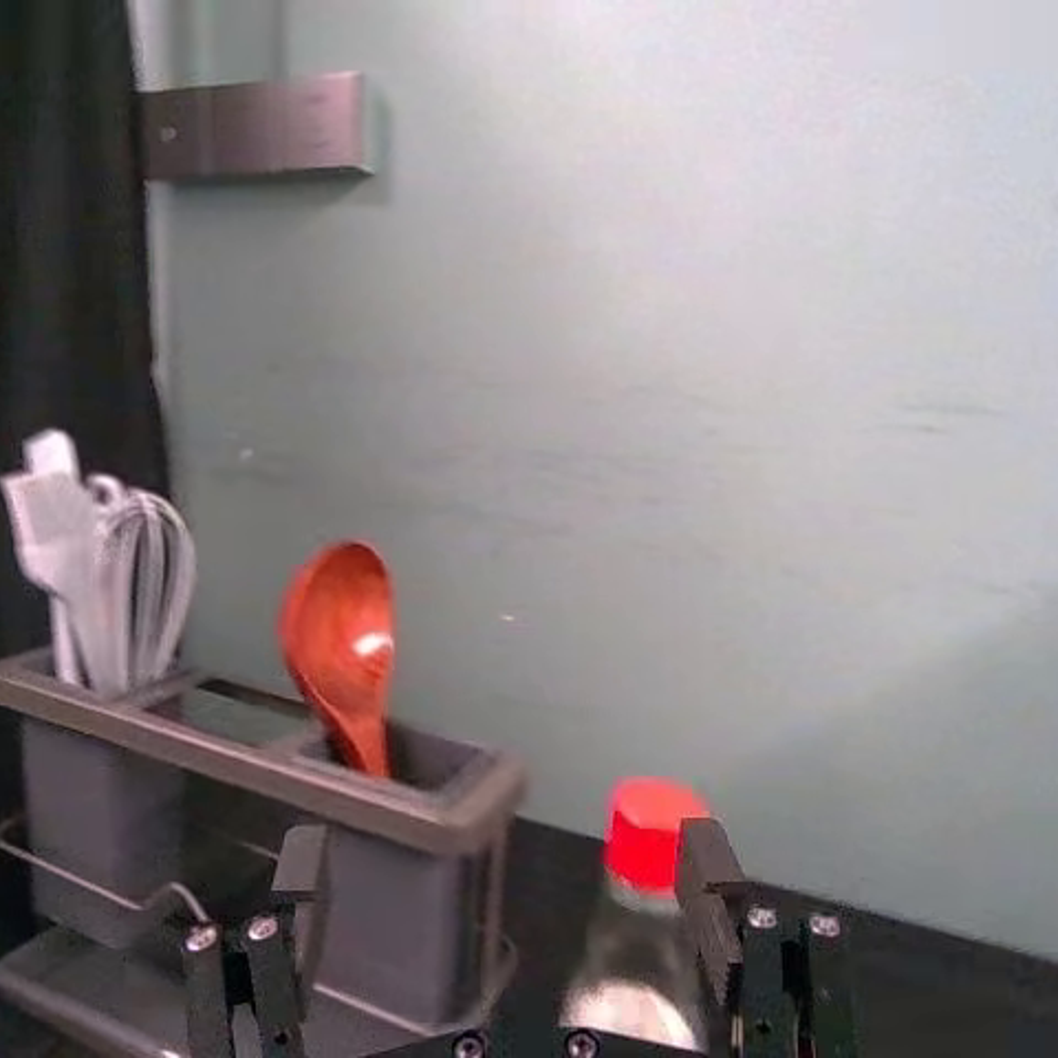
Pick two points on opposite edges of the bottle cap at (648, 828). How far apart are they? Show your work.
True size: about 3.6 cm
Edge pixels: (624, 880), (671, 780)
Size in the image = sqrt((671 - 624)^2 + (880 - 780)^2) = 110 px
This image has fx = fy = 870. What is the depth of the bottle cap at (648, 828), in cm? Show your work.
Distance = focal length * true size / size in the image = 870 * 3.6 / 110 = 28.5 cm
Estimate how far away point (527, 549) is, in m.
0.87
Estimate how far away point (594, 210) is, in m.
0.78
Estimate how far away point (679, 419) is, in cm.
78.6
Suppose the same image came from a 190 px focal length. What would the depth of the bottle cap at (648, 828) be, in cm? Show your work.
Distance = focal length * true size / size in the image = 190 * 3.6 / 110 = 6.2 cm
